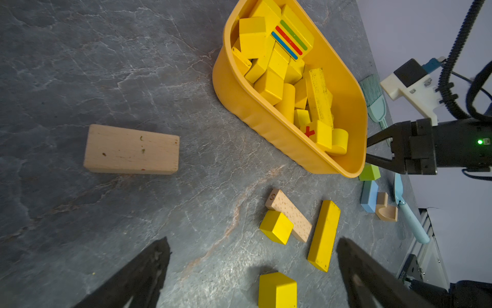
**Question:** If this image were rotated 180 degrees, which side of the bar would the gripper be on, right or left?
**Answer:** right

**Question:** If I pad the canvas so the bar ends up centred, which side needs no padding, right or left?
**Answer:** left

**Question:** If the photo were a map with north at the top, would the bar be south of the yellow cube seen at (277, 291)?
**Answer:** no

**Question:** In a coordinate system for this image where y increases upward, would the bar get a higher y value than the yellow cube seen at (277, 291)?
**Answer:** yes

